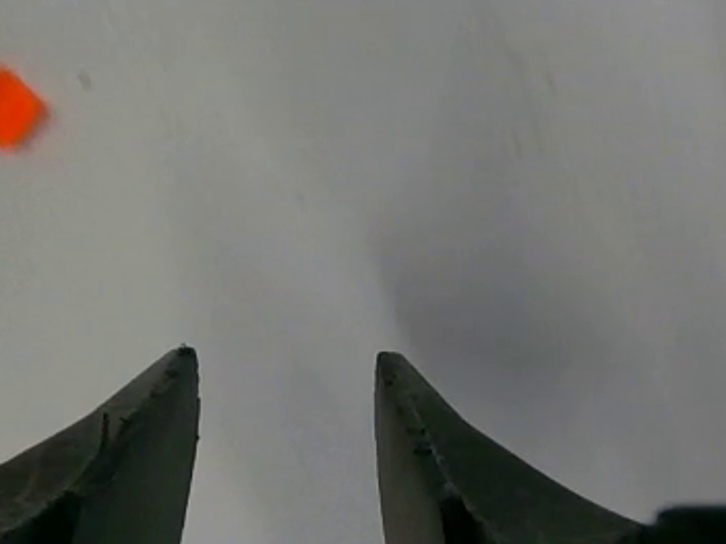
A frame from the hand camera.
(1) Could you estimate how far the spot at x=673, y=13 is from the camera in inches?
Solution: 7.7 in.
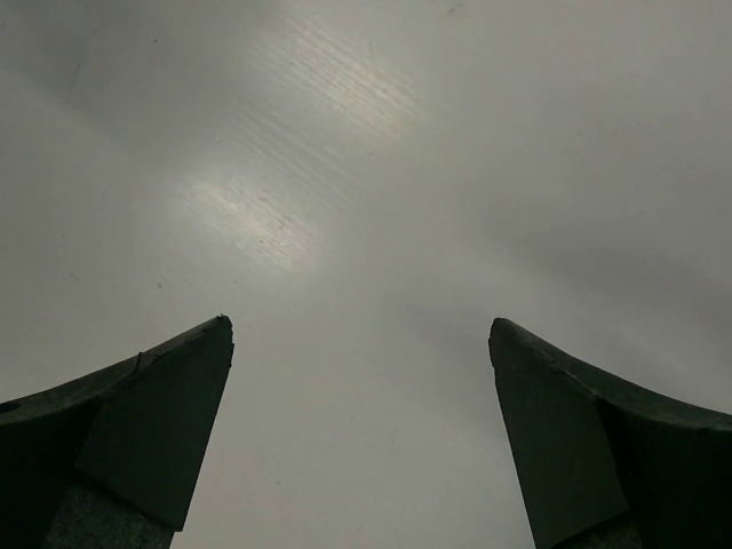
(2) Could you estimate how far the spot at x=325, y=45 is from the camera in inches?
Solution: 11.4 in.
